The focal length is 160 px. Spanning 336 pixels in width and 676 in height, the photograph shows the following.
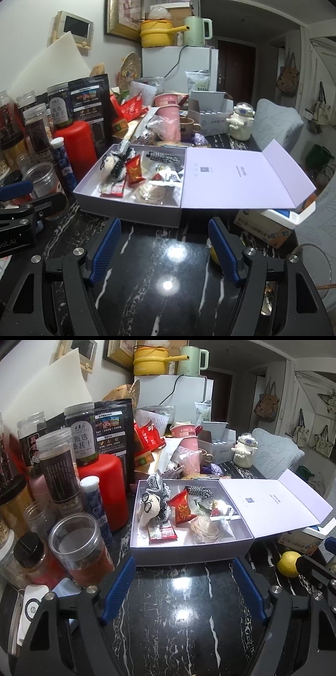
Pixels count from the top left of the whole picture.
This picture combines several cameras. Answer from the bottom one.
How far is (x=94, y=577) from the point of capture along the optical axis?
20.9cm

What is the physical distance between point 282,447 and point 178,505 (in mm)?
656

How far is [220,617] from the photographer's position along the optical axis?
19.9 centimetres

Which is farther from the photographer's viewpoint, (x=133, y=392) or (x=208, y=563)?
(x=133, y=392)

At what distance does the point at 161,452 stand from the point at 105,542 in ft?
1.04

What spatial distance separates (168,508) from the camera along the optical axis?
0.36 meters

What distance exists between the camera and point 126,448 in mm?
382

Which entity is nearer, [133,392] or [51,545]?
[51,545]

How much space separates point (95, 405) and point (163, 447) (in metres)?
0.26

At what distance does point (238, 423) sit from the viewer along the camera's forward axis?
9.479 ft

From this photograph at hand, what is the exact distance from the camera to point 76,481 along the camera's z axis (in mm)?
218

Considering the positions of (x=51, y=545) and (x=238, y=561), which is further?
(x=51, y=545)

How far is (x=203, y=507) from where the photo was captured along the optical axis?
0.39 m

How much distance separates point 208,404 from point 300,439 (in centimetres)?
171.6

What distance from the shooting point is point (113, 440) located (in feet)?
1.13

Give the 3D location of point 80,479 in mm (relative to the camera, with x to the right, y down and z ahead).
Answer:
(-156, -51, 249)

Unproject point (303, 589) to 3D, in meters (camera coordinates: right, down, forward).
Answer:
(0.287, 0.173, 0.210)
